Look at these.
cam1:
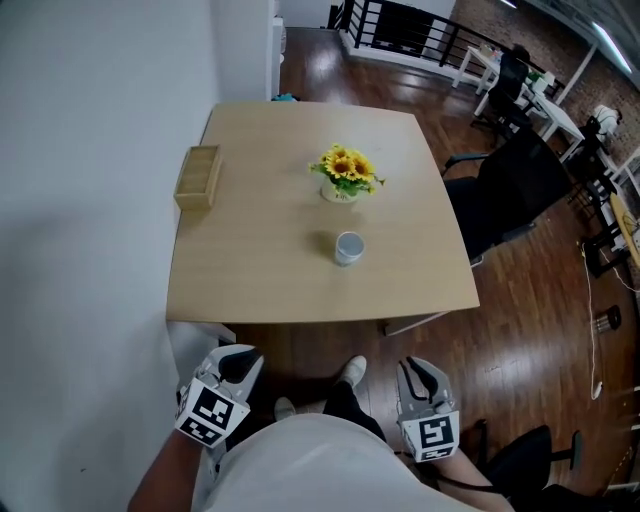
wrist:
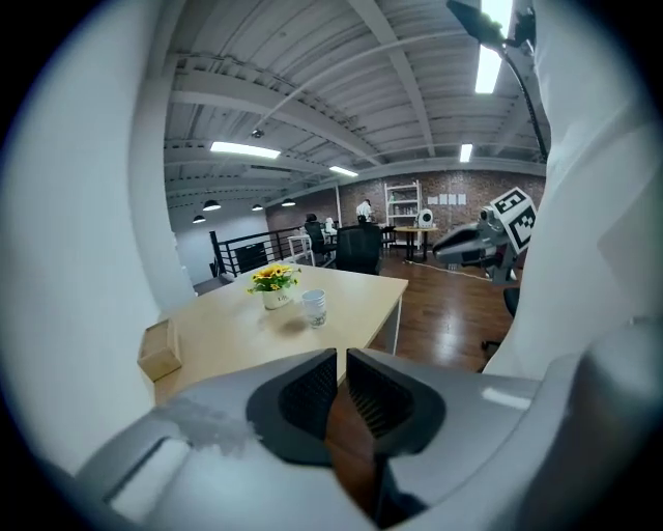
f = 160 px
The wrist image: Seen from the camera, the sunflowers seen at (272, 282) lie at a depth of 0.58 m.
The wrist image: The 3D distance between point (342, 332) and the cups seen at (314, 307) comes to 0.11 m.
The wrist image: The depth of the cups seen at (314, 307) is 0.45 m.
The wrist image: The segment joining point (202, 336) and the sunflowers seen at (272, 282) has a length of 0.34 m.
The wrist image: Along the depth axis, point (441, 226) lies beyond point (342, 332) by 3.28 m.
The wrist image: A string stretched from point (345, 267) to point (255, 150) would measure 2.26 m.
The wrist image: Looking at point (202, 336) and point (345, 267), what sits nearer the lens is point (202, 336).
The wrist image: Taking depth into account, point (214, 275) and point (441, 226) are 7.28 m apart.
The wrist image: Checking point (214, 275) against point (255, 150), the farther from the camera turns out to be point (214, 275).
